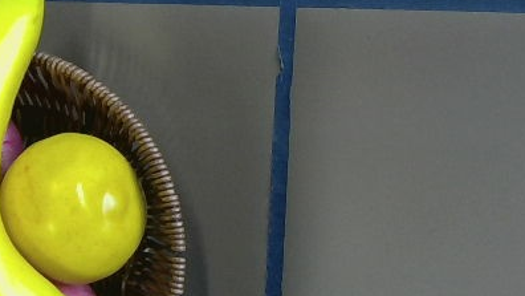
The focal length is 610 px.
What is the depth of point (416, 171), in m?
0.358
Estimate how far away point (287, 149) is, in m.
0.366
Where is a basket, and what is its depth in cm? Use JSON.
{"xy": [58, 100], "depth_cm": 36.0}
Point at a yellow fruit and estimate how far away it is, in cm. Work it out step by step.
Location: (70, 197)
Edges: (22, 154), (127, 259)
Span in the image = sqrt((127 - 22)^2 + (259 - 154)^2) = 148 px
Real span ≈ 7.5 cm
Distance from the camera = focal length * real span / span in the image = 610 * 7.5 / 148 = 30.9 cm
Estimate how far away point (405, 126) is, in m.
0.359
